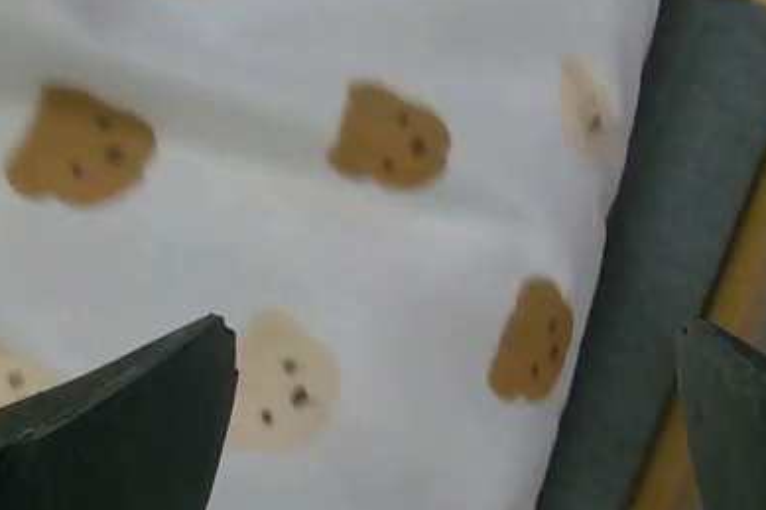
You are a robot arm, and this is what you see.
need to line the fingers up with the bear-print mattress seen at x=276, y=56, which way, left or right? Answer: Left.
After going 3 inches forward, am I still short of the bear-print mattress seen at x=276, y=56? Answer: Yes.
